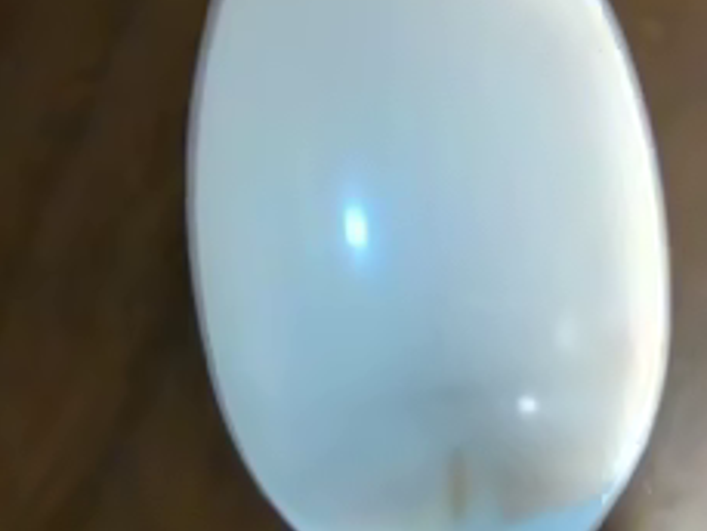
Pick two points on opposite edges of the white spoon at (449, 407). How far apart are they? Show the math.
Actual size ≈ 3.4 cm
Opposite edges: (223, 407), (652, 407)
Size in pixels = 652 − 223 = 429 px
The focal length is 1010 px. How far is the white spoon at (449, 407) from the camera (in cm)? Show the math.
Depth = focal length × actual size ÷ size in pixels = 1010 × 3.4 ÷ 429 = 8.0 cm
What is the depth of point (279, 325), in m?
0.08
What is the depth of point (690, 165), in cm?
7.8
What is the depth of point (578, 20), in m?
0.07
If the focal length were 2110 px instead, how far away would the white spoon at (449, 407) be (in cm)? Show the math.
Depth = focal length × actual size ÷ size in pixels = 2110 × 3.4 ÷ 429 = 16.7 cm
